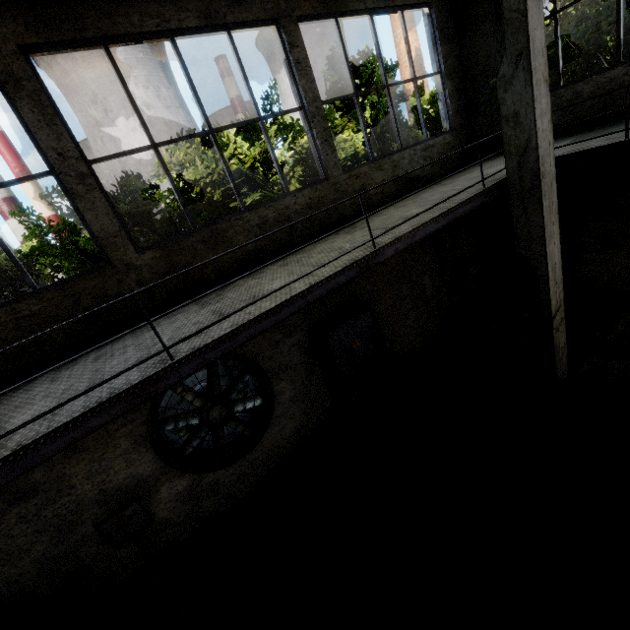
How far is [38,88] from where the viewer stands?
3.86m

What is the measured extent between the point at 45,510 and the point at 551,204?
8786 millimetres

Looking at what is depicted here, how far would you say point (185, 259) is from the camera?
16.4ft

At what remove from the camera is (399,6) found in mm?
6555

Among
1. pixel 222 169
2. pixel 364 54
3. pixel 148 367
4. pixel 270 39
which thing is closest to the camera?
pixel 148 367

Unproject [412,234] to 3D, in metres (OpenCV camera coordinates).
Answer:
(1.32, -1.08, 4.25)

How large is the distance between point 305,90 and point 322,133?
2.44 ft

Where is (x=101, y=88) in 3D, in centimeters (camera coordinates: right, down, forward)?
(-3871, -4122, 5722)

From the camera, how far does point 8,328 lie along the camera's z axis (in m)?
4.02

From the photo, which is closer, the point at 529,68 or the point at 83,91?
the point at 529,68

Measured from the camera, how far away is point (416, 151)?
7309 millimetres

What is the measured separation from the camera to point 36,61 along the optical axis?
5894cm

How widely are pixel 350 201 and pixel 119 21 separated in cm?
436

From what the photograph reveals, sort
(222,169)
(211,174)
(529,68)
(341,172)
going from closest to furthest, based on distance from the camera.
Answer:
1. (529,68)
2. (341,172)
3. (211,174)
4. (222,169)

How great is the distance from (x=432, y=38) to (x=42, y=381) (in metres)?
9.91

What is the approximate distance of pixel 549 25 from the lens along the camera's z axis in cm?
750

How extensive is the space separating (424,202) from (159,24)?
4750 mm

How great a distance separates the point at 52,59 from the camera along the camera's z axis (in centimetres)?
5625

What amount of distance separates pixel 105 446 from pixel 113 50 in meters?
78.1

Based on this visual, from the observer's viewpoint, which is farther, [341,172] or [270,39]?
[270,39]

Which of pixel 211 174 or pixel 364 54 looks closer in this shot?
pixel 211 174

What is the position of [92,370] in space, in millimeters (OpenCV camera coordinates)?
(-2415, 602, 3412)

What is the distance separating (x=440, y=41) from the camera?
23.7 ft
